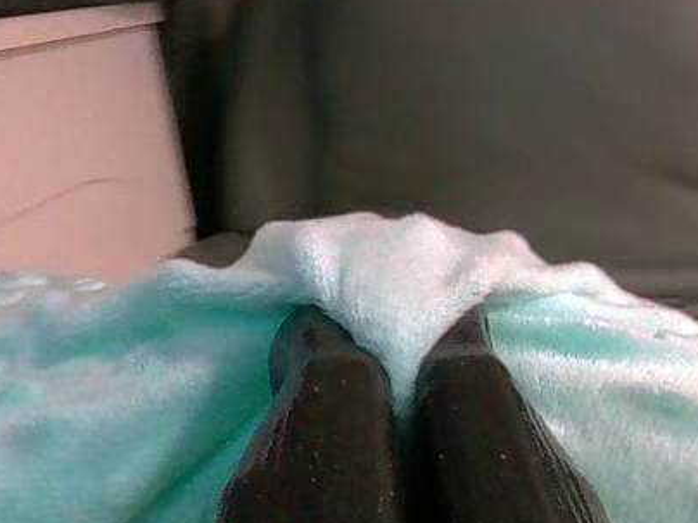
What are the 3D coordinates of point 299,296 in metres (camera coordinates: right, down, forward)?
(-0.007, 0.005, 0.099)

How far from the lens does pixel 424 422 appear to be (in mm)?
71

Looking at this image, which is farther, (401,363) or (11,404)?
(11,404)

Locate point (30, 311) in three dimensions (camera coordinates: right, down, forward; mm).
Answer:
(-64, 10, 139)

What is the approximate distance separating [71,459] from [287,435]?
57 mm

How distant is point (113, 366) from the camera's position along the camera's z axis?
11.5 centimetres

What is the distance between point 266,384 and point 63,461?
1.33 inches

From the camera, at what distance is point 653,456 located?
9.1 centimetres

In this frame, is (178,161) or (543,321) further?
(178,161)

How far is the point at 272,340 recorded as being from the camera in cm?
10.3

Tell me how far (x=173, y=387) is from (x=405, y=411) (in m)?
0.04

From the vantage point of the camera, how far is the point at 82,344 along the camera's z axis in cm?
12.3

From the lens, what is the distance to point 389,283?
94 millimetres

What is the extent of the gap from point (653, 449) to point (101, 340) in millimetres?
88

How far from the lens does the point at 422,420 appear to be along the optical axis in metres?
0.07

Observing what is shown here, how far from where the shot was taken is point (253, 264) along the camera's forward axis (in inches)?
4.31

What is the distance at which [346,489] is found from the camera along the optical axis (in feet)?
0.19

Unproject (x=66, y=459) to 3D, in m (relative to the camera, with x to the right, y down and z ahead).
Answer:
(-0.043, 0.030, 0.105)

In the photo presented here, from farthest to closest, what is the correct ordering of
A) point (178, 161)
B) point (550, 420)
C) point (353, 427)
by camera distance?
point (178, 161), point (550, 420), point (353, 427)

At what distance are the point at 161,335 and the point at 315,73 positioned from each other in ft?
2.46

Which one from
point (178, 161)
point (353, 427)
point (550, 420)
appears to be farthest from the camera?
point (178, 161)

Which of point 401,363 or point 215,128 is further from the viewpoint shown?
point 215,128
